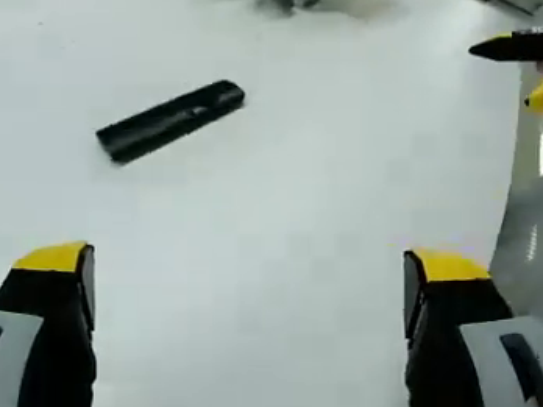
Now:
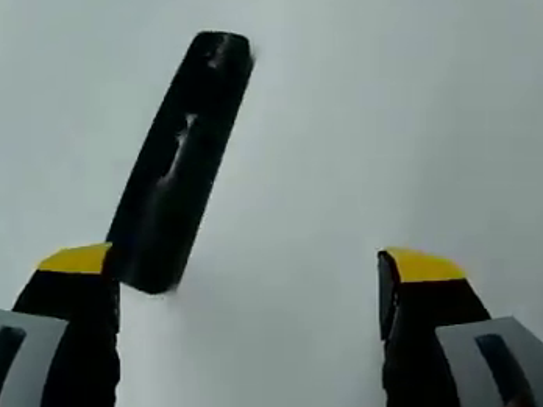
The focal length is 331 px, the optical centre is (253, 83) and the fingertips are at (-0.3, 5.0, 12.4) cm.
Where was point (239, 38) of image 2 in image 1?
[242, 93]
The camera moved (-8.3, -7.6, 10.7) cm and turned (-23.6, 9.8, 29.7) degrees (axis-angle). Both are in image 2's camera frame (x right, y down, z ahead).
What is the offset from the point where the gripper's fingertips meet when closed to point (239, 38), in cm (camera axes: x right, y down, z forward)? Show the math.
In image 1: (242, 93)
Lens distortion: small
Corrected for the turn = (242, 93) rotated by (23.6, -9.8, -29.7) degrees = (153, -24)
Parallax in x = 153 - 239 = -86 px
Pixels from centre = 153 - 253 = -100 px
Depth = (focal length * move right - pixels from centre * move ahead) / parallax = (331 * (-8.3) - (-100) * 10.7) / (-86) = (-2747.3 - (-1070)) / (-86) = -1677.3 / (-86) = 19.5 cm
Right of the camera = (x - centre x) * depth / focal length = (239 - 253) * 19.5 / 331 = -0.8 cm
Down from the camera = (y - centre y) * depth / focal length = (38 - 83) * 19.5 / 331 = -2.7 cm
From the fingertips = (right, down, depth) - fingertips = (-0.8, -2.7, 19.5) - (-0.3, 5.0, 12.4) = (-0.5, -7.7, 7.1) cm
If I closed now, would that point be between the fingertips? no
